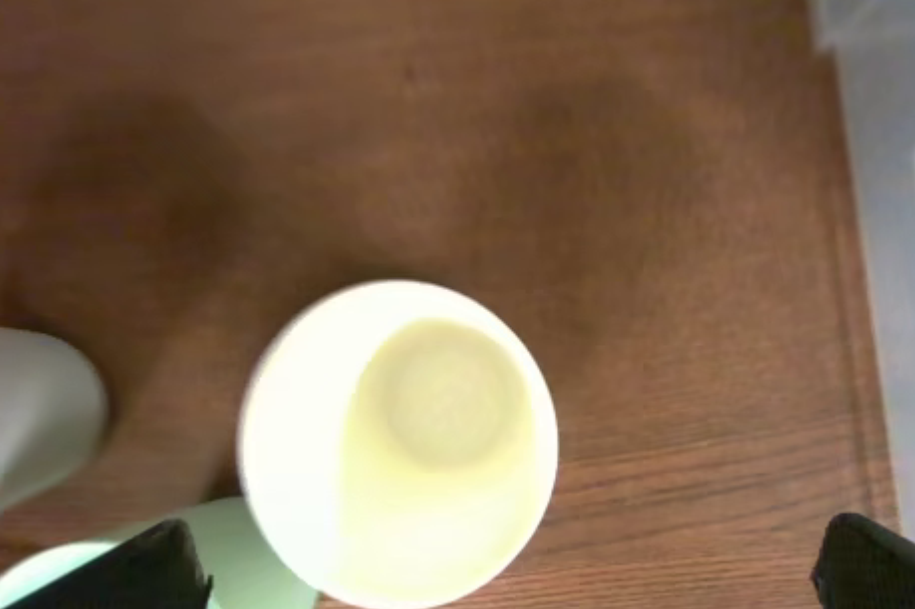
To set a sponge in the opposite half of the image from the mint green cup at pixel x=260, y=604, should the robot put it in the left or right half?
A. left
B. right
Answer:
B. right
If the gripper slid straight sideways into the mint green cup at pixel x=260, y=604, which side of the mint green cup at pixel x=260, y=604, as the camera sees it, would take the hit, left or right?
A. right
B. left
Answer:
A. right
